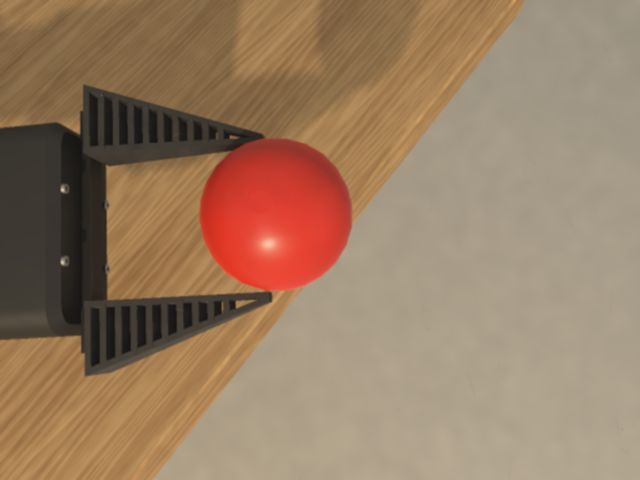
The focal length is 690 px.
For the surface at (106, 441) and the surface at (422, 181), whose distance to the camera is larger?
The surface at (422, 181)
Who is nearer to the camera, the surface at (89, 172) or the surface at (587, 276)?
The surface at (89, 172)
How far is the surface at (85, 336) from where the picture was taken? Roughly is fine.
32 cm
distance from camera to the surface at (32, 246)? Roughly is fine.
31 cm
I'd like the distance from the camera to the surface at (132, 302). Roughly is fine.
32 cm
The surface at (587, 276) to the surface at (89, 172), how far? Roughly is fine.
111 cm
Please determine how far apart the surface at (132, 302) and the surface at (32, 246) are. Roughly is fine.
5 cm
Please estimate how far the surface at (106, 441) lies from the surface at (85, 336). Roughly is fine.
13 cm
